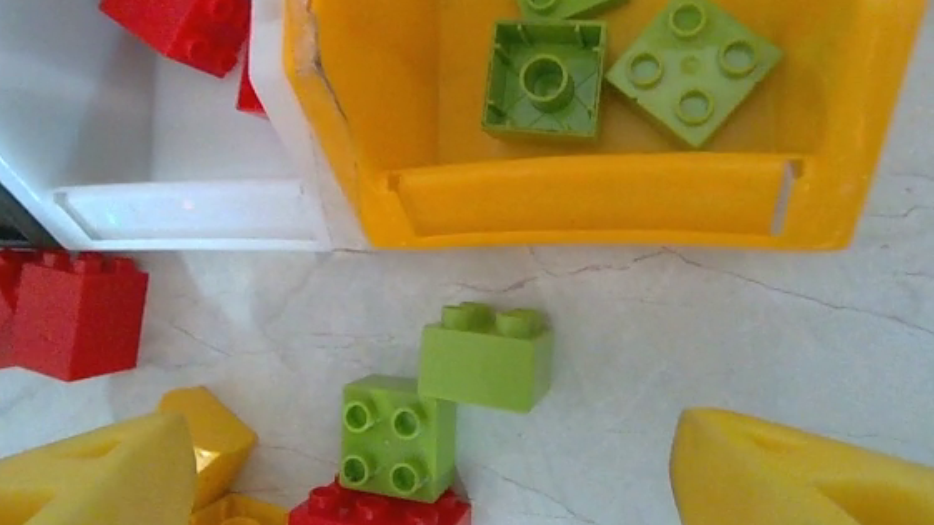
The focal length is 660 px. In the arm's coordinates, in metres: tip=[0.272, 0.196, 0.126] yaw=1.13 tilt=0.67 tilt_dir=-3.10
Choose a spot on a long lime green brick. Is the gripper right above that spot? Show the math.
Long lime green brick: pixel (488, 359)
Going straight down, the gripper lands at: (545, 366)
Error right in the picture ≈ -0.014 m
Error up in the picture ≈ 0.003 m
Picture right, in the arm's axes = (cos(yaw), sin(yaw)) = (cos(1.13), sin(1.13)) = (0.427, 0.904)
Picture up, in the arm's axes = (-sin(yaw), cos(yaw)) = (-0.904, 0.427)
Move = error right * picture right + error up * picture up = -0.014 * (0.427, 0.904) + 0.003 * (-0.904, 0.427) = (-0.009, -0.011) m
New position = tip + move = (0.272, 0.196) + (-0.009, -0.011) = (0.263, 0.185) m
Length of the move = sqrt((-0.009)^2 + (-0.011)^2) = 0.014 m
Lined up (within 0.02 m)? 0.014 < 0.02, so yes
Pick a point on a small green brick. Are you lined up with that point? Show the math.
Small green brick: pixel (400, 434)
Going straight down, the gripper lands at: (545, 366)
Error right in the picture ≈ -0.043 m
Error up in the picture ≈ -0.020 m
Picture right, in the arm's axes = (cos(yaw), sin(yaw)) = (cos(1.13), sin(1.13)) = (0.427, 0.904)
Picture up, in the arm's axes = (-sin(yaw), cos(yaw)) = (-0.904, 0.427)
Move = error right * picture right + error up * picture up = -0.043 * (0.427, 0.904) + (-0.020) * (-0.904, 0.427) = (0.000, -0.047) m
New position = tip + move = (0.272, 0.196) + (0.000, -0.047) = (0.272, 0.149) m
Length of the move = sqrt(0.000^2 + (-0.047)^2) = 0.047 m
Lined up (within 0.02 m)? 0.047 >= 0.02, so no
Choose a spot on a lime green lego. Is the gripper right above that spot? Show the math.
Lime green lego: pixel (696, 62)
Going straight down, the gripper lands at: (545, 366)
Error right in the picture ≈ 0.043 m
Error up in the picture ≈ 0.079 m
Picture right, in the arm's axes = (cos(yaw), sin(yaw)) = (cos(1.13), sin(1.13)) = (0.427, 0.904)
Picture up, in the arm's axes = (-sin(yaw), cos(yaw)) = (-0.904, 0.427)
Move = error right * picture right + error up * picture up = 0.043 * (0.427, 0.904) + 0.079 * (-0.904, 0.427) = (-0.053, 0.073) m
New position = tip + move = (0.272, 0.196) + (-0.053, 0.073) = (0.219, 0.269) m
Length of the move = sqrt((-0.053)^2 + 0.073^2) = 0.090 m
Lined up (within 0.02 m)? 0.090 >= 0.02, so no
